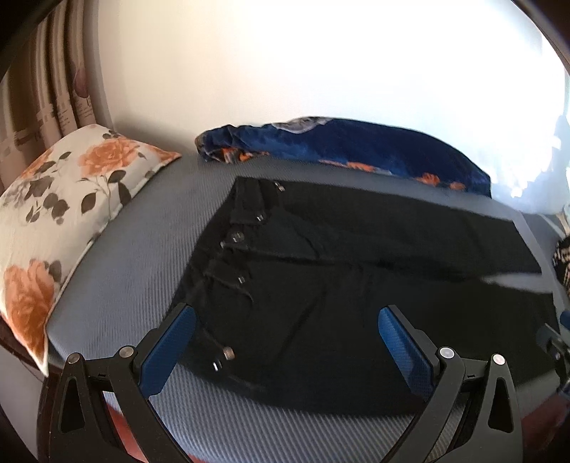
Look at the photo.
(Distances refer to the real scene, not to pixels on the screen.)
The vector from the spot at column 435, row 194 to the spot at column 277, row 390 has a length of 52 centimetres.
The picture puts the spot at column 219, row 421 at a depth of 16 centimetres.
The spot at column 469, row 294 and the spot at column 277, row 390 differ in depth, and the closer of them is the spot at column 277, row 390.
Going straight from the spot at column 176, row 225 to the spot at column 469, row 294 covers 50 centimetres.
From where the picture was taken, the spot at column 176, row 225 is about 36 centimetres away.
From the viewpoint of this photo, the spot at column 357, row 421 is 15 centimetres away.
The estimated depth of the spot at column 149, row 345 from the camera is 7 centimetres.
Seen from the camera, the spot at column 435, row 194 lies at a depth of 43 centimetres.
